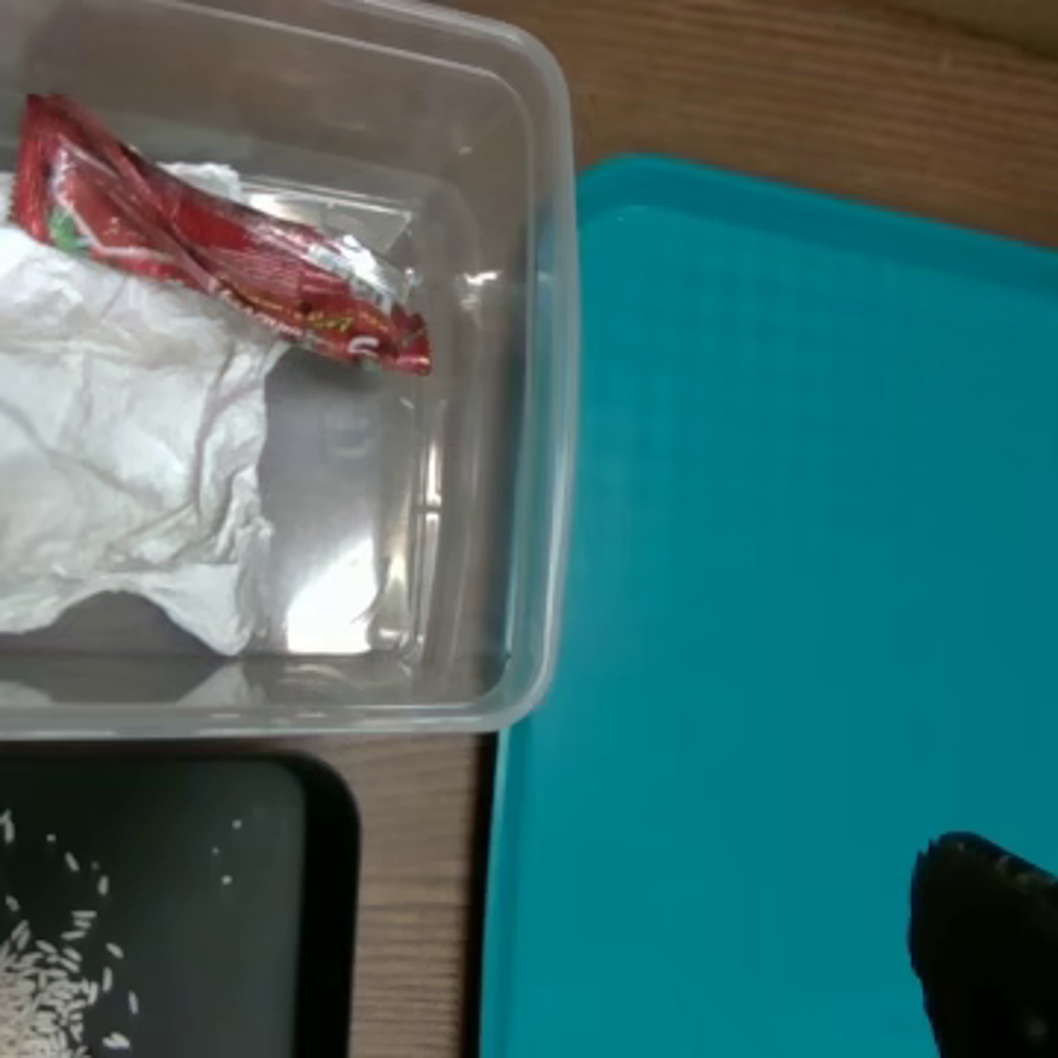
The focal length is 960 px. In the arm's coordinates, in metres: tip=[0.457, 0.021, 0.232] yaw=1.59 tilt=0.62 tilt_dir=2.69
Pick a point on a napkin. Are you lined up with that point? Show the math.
Napkin: pixel (22, 442)
Spot straight below the gripper: (258, 707)
Offset right in the image ≈ -0.067 m
Offset up in the image ≈ 0.074 m
Image right, in the arm's axes = (cos(yaw), sin(yaw)) = (cos(1.59), sin(1.59)) = (-0.019, 1.000)
Image up, in the arm's axes = (-sin(yaw), cos(yaw)) = (-1.000, -0.019)
Move = offset right · image right + offset up · image up = -0.067 · (-0.019, 1.000) + 0.074 · (-1.000, -0.019) = (-0.073, -0.068) m
New position = tip + move = (0.457, 0.021) + (-0.073, -0.068) = (0.384, -0.047) m
Distance to move = √((-0.073)² + (-0.068)²) = 0.100 m
Lined up (within 0.02 m)? 0.100 ≥ 0.02, so no
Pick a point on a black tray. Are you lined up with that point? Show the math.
Black tray: pixel (254, 880)
Spot straight below the gripper: (258, 707)
Offset right in the image ≈ 0.006 m
Offset up in the image ≈ -0.062 m
Image right, in the arm's axes = (cos(yaw), sin(yaw)) = (cos(1.59), sin(1.59)) = (-0.019, 1.000)
Image up, in the arm's axes = (-sin(yaw), cos(yaw)) = (-1.000, -0.019)
Move = offset right · image right + offset up · image up = 0.006 · (-0.019, 1.000) + (-0.062) · (-1.000, -0.019) = (0.062, 0.007) m
New position = tip + move = (0.457, 0.021) + (0.062, 0.007) = (0.519, 0.028) m
Distance to move = √(0.062² + 0.007²) = 0.062 m
Lined up (within 0.02 m)? 0.062 ≥ 0.02, so no
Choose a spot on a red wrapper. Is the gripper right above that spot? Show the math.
Red wrapper: pixel (210, 239)
Spot straight below the gripper: (258, 707)
Offset right in the image ≈ -0.016 m
Offset up in the image ≈ 0.140 m
Image right, in the arm's axes = (cos(yaw), sin(yaw)) = (cos(1.59), sin(1.59)) = (-0.019, 1.000)
Image up, in the arm's axes = (-sin(yaw), cos(yaw)) = (-1.000, -0.019)
Move = offset right · image right + offset up · image up = -0.016 · (-0.019, 1.000) + 0.140 · (-1.000, -0.019) = (-0.140, -0.019) m
New position = tip + move = (0.457, 0.021) + (-0.140, -0.019) = (0.317, 0.002) m
Distance to move = √((-0.140)² + (-0.019)²) = 0.141 m
Lined up (within 0.02 m)? 0.141 ≥ 0.02, so no
